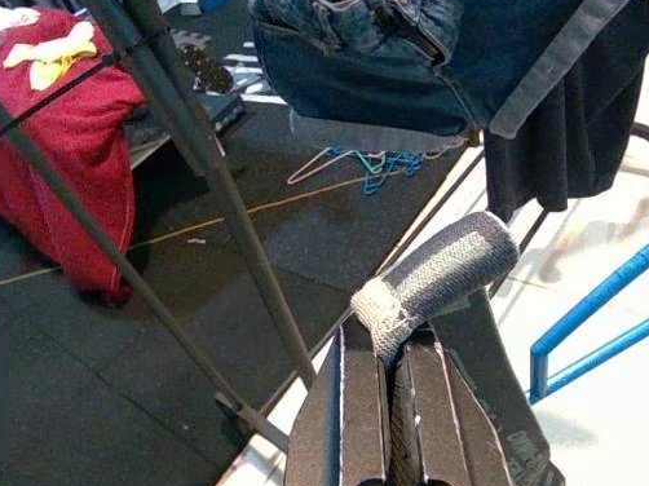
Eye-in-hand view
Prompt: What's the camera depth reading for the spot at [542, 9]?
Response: 47.9 cm

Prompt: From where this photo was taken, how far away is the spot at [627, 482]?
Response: 77.3 cm

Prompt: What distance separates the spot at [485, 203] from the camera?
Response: 128.2 cm

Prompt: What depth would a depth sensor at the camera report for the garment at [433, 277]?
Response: 9.2 cm

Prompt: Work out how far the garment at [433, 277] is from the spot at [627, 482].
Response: 89.3 cm

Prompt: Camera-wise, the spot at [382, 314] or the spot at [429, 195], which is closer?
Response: The spot at [382, 314]

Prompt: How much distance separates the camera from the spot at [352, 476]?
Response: 6.9 cm

